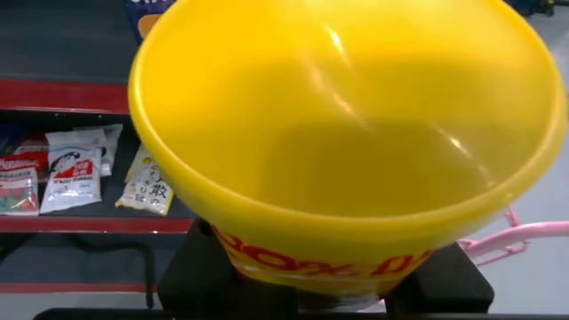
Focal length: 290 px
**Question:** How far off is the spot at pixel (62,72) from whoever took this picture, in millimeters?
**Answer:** ~408 mm

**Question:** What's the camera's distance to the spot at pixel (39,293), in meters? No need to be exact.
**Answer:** ~1.02 m

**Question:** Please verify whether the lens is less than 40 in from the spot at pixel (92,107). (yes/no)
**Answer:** Yes

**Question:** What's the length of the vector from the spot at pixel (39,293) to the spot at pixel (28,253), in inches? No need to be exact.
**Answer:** ~6 in

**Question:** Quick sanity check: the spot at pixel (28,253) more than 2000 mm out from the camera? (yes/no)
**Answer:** No

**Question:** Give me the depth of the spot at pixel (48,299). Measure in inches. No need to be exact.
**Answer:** ~40 in

